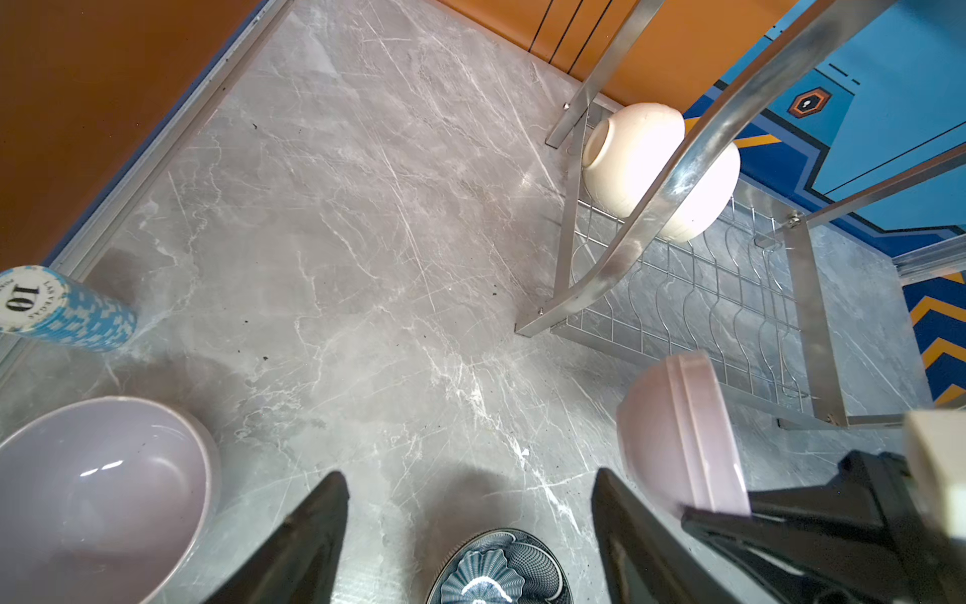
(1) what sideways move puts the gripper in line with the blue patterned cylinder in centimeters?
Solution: The horizontal offset in the image from the tool tip to the blue patterned cylinder is 25.2 cm to the left.
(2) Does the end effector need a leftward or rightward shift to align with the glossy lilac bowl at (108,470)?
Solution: To grasp the glossy lilac bowl, the jaws have to slide left.
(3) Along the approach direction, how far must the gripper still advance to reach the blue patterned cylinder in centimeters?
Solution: The approach-axis offset between the TCP and the blue patterned cylinder is 12.7 cm.
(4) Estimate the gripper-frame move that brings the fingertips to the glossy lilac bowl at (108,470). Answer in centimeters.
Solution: The fingertips will meet the glossy lilac bowl at (108,470) after a gripper-frame move of 25.5 cm to the left, 12.0 cm down and 9.7 cm forward.
